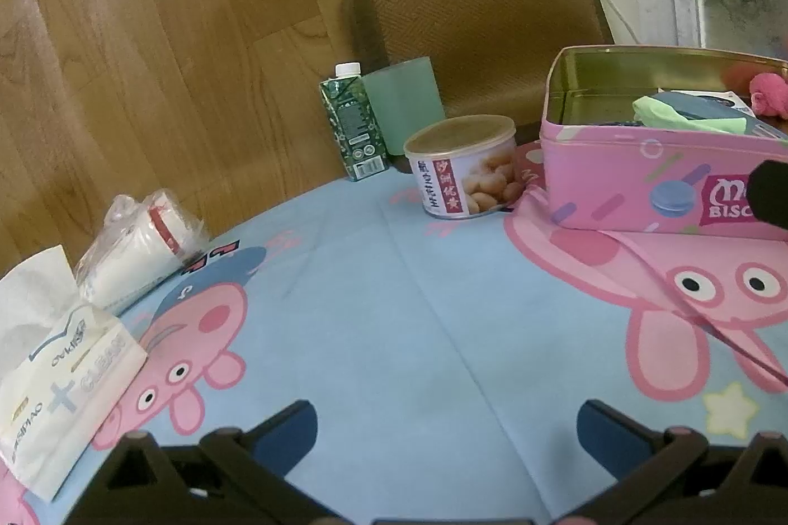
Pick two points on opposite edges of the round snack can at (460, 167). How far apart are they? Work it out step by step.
True size: about 7.3 cm
Endpoints: (414, 176), (513, 157)
Size in pixels = sqrt((513 - 414)^2 + (176 - 157)^2) = 101 px
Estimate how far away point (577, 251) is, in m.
0.239
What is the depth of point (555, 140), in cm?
22.4
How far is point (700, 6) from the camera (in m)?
0.449
